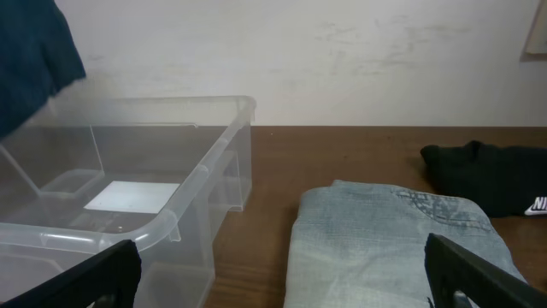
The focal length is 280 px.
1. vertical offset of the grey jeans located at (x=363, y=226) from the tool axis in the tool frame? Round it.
Down by 11 centimetres
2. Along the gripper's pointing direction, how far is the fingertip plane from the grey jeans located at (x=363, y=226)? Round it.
Approx. 15 centimetres
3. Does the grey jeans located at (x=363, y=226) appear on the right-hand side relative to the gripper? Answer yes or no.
Yes
